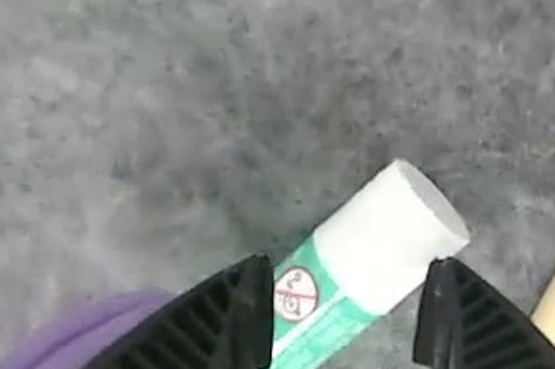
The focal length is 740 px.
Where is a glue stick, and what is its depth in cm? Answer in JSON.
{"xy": [375, 244], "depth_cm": 13.0}
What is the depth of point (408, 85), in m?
0.14
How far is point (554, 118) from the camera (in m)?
0.14
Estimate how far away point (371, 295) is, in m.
0.13
